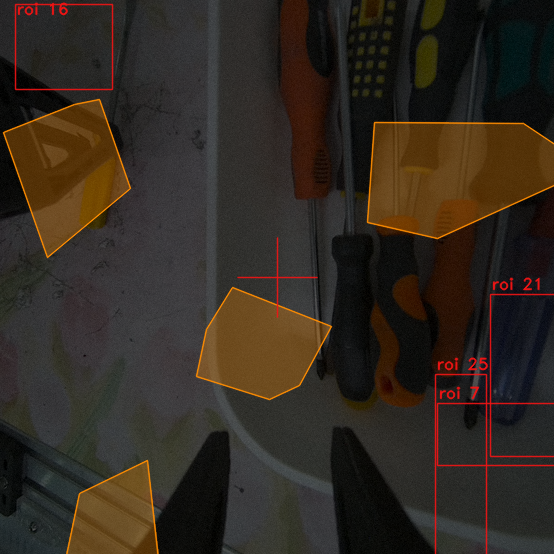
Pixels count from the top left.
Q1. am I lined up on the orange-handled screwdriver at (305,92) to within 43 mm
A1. no

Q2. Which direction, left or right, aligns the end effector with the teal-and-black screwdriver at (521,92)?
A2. Right, that's it.

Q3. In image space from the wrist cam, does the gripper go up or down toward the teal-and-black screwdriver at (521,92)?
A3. Nudge it up.

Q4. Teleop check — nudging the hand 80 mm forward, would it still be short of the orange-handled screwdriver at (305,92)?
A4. yes

